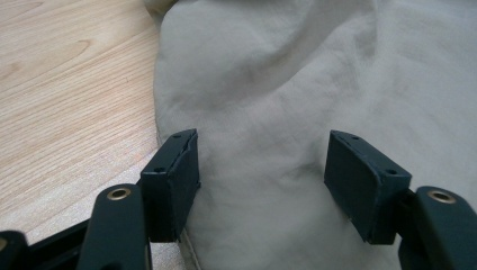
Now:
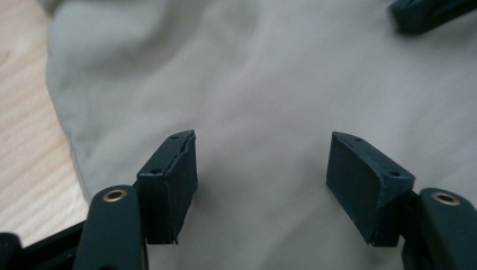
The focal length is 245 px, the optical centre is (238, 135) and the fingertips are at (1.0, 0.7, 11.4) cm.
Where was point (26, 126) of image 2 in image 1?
[104, 128]
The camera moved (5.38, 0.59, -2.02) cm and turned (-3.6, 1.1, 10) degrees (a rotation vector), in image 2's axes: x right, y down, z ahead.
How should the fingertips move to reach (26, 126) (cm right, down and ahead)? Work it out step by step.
In image 1: (104, 128)
Lens distortion: small
Without the rotation = (104, 128) rotated by (3.6, -1.1, -10) degrees = (97, 137)
Disparity in x = 97 − 26 = 71 px
Pixels from centre = 97 − 238 = -141 px
Depth = (focal length × move right − pixels from centre × move ahead) ÷ disparity = (245 × 5.38 − (-141) × (-2.02)) ÷ 71 = (1318.1 − 284.82) ÷ 71 = 1033.28 ÷ 71 = 14.6 cm
Right of the camera ≈ -12.8 cm
Down from the camera ≈ -0.5 cm
From the fingertips = (right, down, depth) − fingertips = (-12.8, -0.5, 14.6) − (1.0, 0.7, 11.4) = (-13.8, -1.2, 3.2) cm
Would closing now pinch that exact spot? no
